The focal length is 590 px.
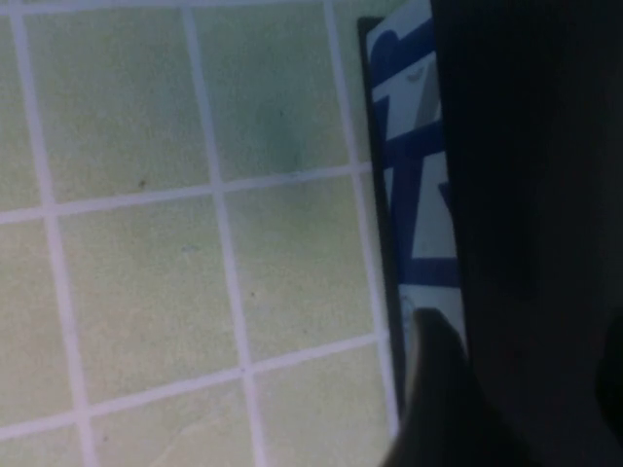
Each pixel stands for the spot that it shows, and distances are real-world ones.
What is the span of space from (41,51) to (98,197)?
0.04 m

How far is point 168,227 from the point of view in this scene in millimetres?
150

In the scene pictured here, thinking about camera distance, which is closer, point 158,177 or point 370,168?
point 158,177

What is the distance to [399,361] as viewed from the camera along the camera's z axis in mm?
170

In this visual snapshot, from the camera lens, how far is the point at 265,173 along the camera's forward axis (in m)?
0.16

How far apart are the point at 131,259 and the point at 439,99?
84 mm

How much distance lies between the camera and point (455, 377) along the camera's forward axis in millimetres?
84

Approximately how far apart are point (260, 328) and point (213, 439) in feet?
0.10

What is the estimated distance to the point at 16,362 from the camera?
13.7cm

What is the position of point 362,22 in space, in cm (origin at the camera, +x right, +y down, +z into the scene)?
(1.5, -6.5, 17.2)

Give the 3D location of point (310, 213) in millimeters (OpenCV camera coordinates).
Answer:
(0, -9, 163)

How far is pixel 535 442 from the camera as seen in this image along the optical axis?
0.448ft

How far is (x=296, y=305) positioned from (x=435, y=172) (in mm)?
51

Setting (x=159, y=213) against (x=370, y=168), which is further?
(x=370, y=168)

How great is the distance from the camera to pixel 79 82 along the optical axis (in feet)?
0.48

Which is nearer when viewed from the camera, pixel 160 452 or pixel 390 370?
pixel 160 452

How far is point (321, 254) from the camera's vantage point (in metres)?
0.16

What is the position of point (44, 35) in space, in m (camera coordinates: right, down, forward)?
(-0.064, -0.051, 0.143)

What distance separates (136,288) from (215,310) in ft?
0.07

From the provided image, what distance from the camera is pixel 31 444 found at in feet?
0.45

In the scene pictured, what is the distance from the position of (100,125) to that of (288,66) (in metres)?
0.05
